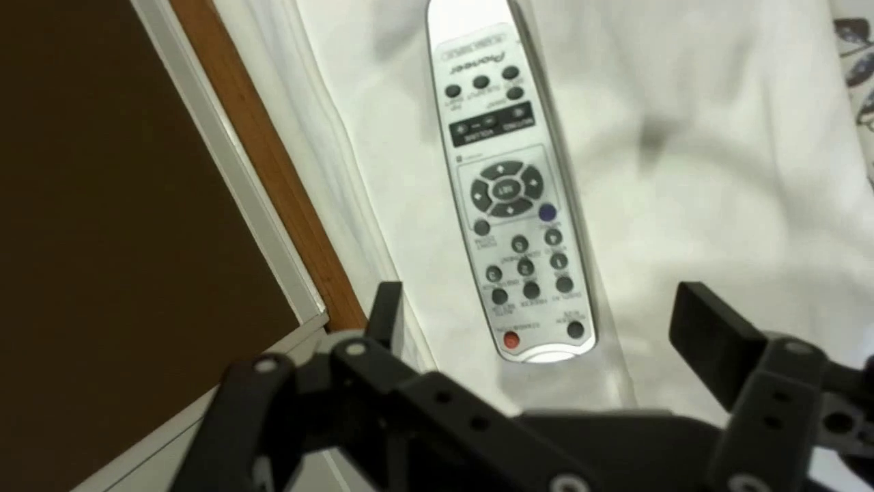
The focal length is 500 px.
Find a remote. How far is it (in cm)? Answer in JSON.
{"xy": [514, 207], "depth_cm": 20.5}
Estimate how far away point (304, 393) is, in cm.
11.0
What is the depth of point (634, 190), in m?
0.219
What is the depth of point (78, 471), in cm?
84.4
